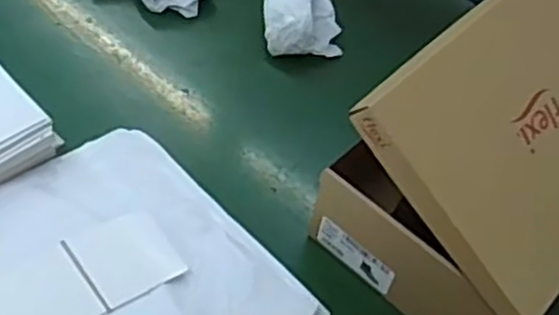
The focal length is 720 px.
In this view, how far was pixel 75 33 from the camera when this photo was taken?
108.3cm

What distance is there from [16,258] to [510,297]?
1.655 feet

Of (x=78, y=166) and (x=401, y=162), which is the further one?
(x=78, y=166)

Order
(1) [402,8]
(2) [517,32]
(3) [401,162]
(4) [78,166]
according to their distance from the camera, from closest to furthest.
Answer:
(3) [401,162]
(2) [517,32]
(4) [78,166]
(1) [402,8]

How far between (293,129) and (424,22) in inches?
9.53

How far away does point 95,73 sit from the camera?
1023 mm

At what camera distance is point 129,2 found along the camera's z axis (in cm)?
113.6

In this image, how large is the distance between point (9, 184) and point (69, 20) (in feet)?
1.184

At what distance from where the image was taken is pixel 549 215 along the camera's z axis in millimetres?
758

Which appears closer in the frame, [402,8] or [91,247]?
[91,247]

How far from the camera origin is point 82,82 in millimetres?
1001

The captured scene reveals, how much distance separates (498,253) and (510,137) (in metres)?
0.124

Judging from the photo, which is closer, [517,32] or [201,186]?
[517,32]

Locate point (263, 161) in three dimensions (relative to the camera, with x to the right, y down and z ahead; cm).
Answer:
(-2.2, 0.4, 94.5)

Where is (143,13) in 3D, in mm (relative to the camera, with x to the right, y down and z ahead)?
(-217, -229, 1125)

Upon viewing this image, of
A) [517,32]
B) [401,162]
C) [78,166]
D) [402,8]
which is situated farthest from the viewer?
[402,8]

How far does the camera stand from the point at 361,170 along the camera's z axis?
0.788 meters

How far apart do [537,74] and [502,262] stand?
0.213m

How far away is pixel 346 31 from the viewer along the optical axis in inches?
42.85

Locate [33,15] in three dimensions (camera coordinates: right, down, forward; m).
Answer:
(-0.383, -0.221, 1.094)

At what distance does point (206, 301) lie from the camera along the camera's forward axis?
0.787 meters

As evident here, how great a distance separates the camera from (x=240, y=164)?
94.3 centimetres

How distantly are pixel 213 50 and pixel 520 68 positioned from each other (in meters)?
0.477
